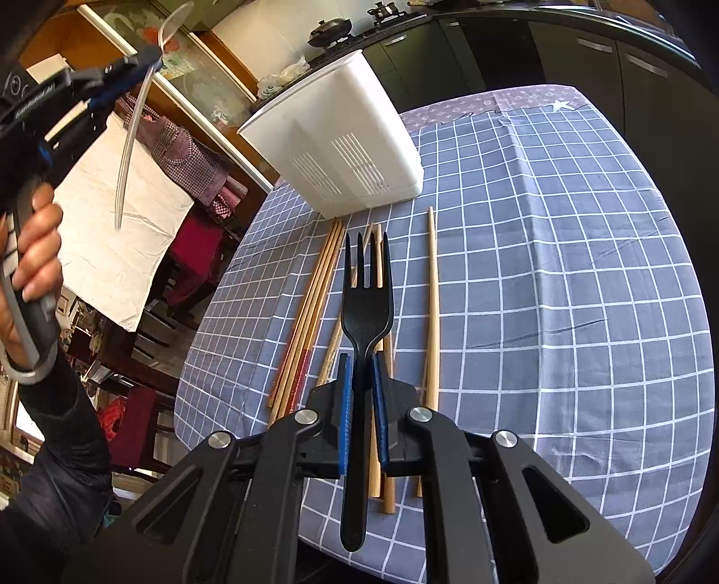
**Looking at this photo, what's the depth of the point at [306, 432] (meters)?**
Somewhere near 0.074 m.

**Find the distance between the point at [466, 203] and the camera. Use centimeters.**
23.5 cm, roughly.

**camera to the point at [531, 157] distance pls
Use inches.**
I'd estimate 8.6 in.

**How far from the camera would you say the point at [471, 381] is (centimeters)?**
Close to 16.2 cm.

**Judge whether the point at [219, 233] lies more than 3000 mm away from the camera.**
No.

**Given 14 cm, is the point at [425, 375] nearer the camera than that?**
No.

